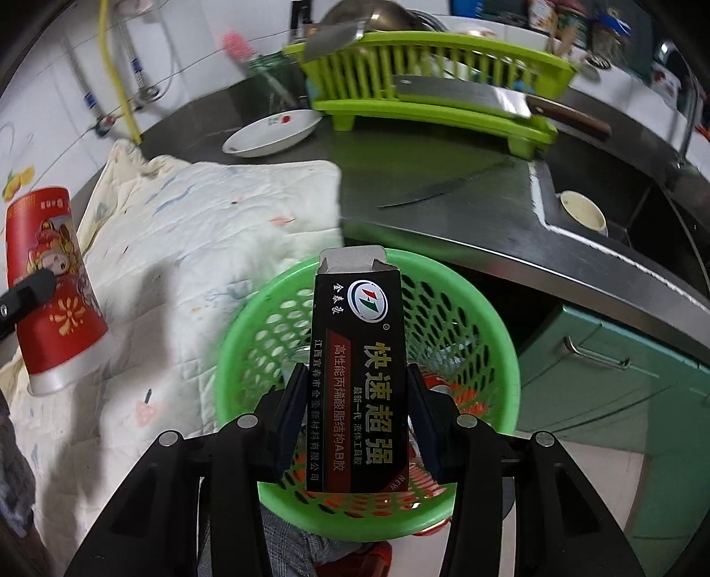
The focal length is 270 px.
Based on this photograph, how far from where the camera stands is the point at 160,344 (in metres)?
0.210

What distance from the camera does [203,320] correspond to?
0.223m

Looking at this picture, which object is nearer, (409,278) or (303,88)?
(409,278)

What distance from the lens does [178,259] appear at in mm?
267

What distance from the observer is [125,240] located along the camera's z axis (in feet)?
1.088

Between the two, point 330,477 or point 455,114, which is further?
point 455,114

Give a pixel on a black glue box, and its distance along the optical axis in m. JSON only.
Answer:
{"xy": [358, 373], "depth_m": 0.113}

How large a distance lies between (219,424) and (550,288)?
339 mm

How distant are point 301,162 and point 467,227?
213 mm

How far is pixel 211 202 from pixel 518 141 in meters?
0.445

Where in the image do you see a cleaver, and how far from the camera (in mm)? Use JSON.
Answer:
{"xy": [461, 95], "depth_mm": 262}

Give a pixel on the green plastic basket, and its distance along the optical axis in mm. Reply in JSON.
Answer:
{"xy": [479, 320], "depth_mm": 231}

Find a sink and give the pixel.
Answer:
(621, 221)

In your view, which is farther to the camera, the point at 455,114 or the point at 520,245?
the point at 455,114

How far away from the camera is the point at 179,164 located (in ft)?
1.464

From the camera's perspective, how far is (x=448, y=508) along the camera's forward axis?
0.146 metres

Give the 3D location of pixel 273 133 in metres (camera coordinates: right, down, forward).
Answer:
(-0.156, -0.326, 0.440)

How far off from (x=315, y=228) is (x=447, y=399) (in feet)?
0.736

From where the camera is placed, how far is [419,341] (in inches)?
14.06

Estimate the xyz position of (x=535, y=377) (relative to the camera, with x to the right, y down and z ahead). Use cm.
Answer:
(29.9, 12.3, 36.5)

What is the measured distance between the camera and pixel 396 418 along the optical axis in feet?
0.334
